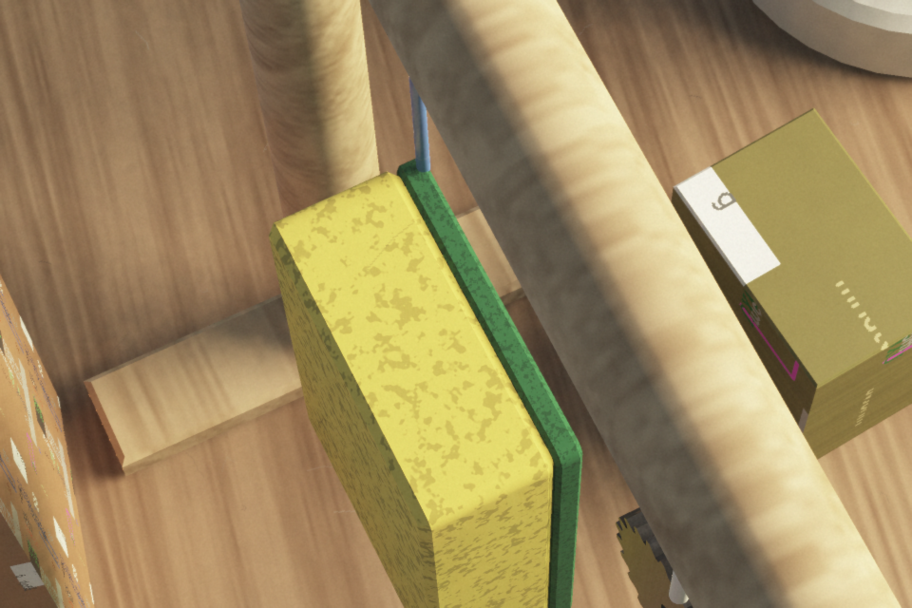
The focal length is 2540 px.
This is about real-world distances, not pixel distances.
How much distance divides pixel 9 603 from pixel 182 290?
16.4cm

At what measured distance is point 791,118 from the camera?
0.791 metres

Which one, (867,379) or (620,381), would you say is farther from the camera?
(867,379)

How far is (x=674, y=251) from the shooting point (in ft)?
1.267

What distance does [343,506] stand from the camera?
0.745 metres

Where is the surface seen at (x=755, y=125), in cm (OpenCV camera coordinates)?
(9.3, -5.5, 79.0)

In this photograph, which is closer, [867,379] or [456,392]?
[456,392]

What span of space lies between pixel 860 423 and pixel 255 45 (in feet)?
0.794

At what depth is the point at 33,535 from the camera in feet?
2.049

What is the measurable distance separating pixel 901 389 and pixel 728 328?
0.360m

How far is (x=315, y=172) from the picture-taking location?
63.7 centimetres

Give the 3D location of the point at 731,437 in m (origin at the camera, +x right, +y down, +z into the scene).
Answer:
(0.040, 0.020, 0.372)

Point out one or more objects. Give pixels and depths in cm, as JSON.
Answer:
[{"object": "sponge", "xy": [428, 399], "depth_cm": 50.1}]

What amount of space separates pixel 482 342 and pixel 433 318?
0.011 m

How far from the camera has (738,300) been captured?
0.702 meters

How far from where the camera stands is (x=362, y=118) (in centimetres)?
62.5

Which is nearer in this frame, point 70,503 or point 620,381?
point 620,381

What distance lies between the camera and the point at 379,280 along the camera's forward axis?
1.678 ft
